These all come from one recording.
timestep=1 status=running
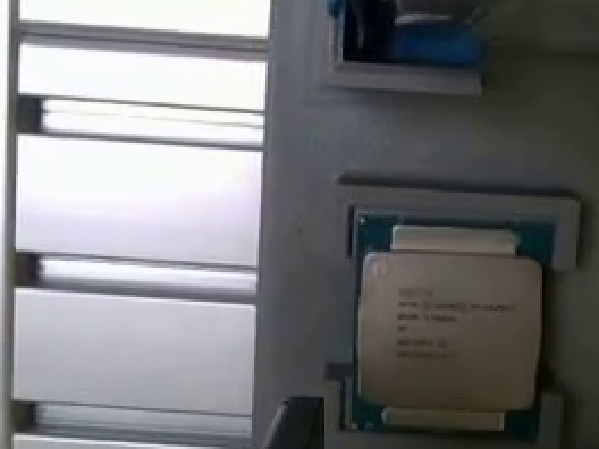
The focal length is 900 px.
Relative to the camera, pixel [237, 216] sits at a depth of 22 centimeters.
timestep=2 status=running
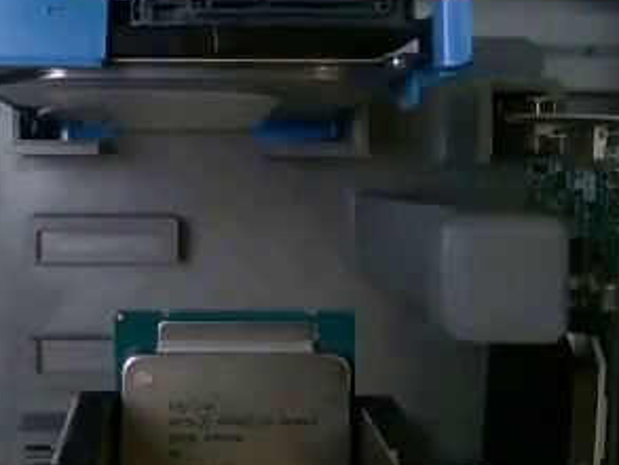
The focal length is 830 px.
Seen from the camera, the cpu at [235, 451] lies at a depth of 14 centimeters.
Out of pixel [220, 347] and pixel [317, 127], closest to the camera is pixel [220, 347].
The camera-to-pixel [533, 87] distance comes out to 30 centimeters.
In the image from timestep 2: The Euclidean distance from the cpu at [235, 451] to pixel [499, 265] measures 8 centimeters.
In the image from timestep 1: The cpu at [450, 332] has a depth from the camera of 20 centimeters.
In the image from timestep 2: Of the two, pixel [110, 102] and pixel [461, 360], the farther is pixel [461, 360].
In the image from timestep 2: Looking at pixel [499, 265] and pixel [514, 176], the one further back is pixel [514, 176].
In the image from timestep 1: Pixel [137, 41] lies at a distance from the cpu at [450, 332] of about 10 centimeters.
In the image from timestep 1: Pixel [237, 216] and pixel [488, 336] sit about 7 centimeters from each other.
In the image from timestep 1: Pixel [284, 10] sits 21 centimeters from the camera.
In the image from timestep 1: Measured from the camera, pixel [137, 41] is 22 centimeters away.
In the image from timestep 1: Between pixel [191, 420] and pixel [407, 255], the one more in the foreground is pixel [407, 255].
